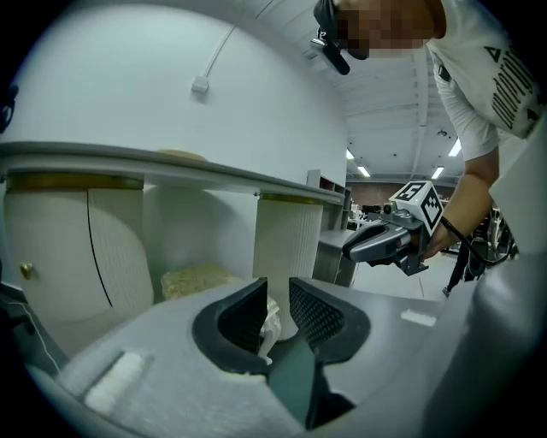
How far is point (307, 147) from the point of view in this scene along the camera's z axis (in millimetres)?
1139

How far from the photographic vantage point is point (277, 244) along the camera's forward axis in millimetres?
476

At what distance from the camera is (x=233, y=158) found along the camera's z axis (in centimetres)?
73.3

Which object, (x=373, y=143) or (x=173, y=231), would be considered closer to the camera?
(x=173, y=231)

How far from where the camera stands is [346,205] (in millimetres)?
1630

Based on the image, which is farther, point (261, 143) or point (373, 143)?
point (373, 143)

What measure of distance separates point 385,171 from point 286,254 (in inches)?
246.45

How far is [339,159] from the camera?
1.637 metres

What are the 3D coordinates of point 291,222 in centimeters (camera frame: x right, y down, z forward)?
(6.0, 1.8, 45.6)

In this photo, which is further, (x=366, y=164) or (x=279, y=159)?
(x=366, y=164)

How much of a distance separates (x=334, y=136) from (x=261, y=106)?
117.3 cm

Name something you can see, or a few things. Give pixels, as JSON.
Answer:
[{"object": "cushion", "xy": [198, 278]}, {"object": "tabletop", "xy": [172, 167]}]

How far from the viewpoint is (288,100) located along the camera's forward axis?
0.898 metres

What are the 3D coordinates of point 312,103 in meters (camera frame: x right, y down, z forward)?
(0.413, -1.245, 1.096)

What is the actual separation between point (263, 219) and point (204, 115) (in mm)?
685

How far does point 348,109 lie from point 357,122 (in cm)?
48.7

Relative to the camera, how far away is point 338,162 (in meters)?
1.608

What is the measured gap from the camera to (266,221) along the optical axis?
19.44 inches
